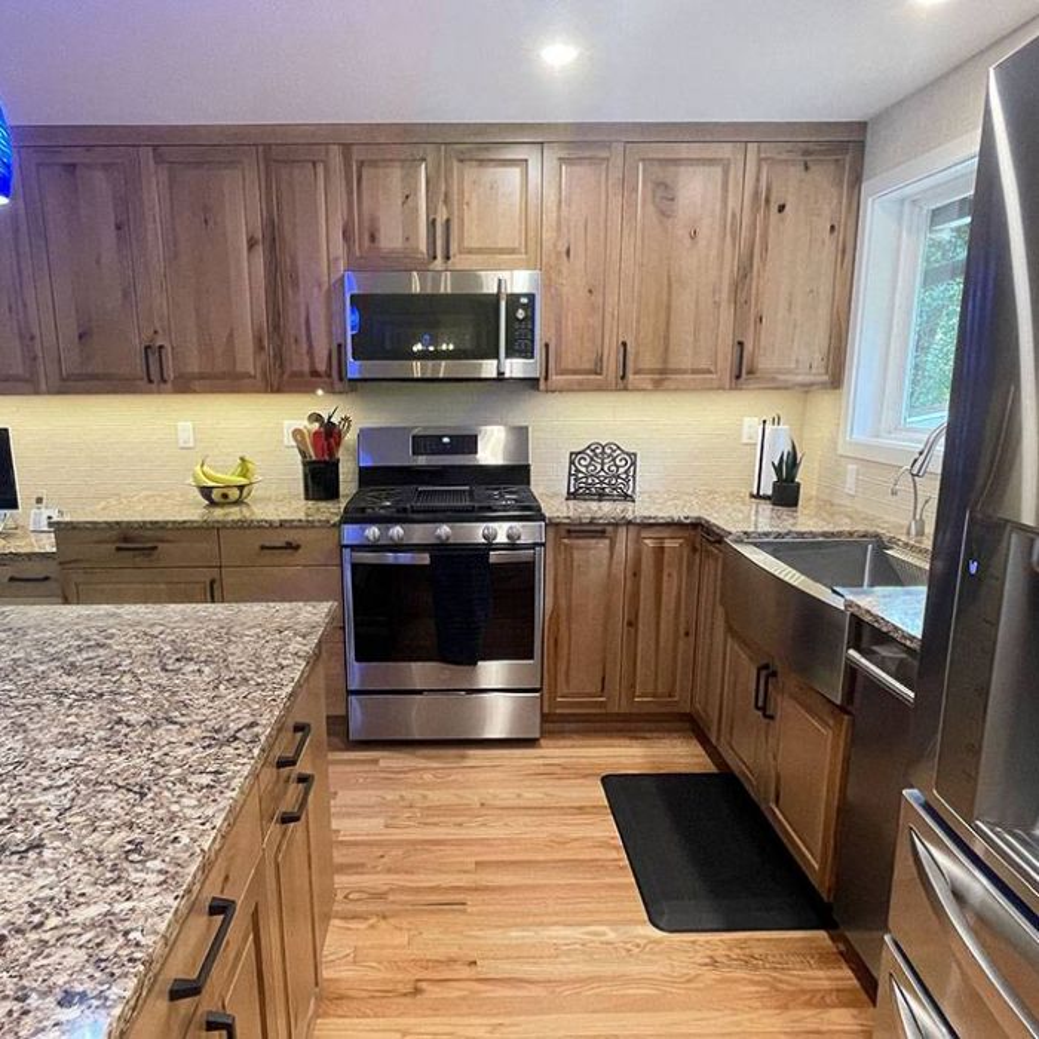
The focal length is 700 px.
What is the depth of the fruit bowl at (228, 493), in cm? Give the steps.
Edges: (196, 488), (254, 485)
Physical size ≈ 23.3 cm
Size in the image = √((254 − 196)² + (488 − 485)²) = 58 px
Distance = focal length × physical size ÷ size in the image = 700 × 23.3 ÷ 58 = 281.2 cm
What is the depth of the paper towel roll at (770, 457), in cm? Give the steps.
Edges: (777, 417), (765, 499)
Physical size ≈ 34.9 cm
Size in the image = √((777 − 765)² + (499 − 417)²) = 83 px
Distance = focal length × physical size ÷ size in the image = 700 × 34.9 ÷ 83 = 294.3 cm
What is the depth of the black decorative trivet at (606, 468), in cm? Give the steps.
Edges: (567, 472), (637, 472)
Physical size ≈ 30.2 cm
Size in the image = 637 − 567 = 70 px
Distance = focal length × physical size ÷ size in the image = 700 × 30.2 ÷ 70 = 302.0 cm
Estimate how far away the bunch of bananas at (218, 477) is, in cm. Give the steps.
Edges: (192, 476), (256, 469)
Physical size ≈ 25.7 cm
Size in the image = √((256 − 192)² + (476 − 469)²) = 64 px
Distance = focal length × physical size ÷ size in the image = 700 × 25.7 ÷ 64 = 281.1 cm
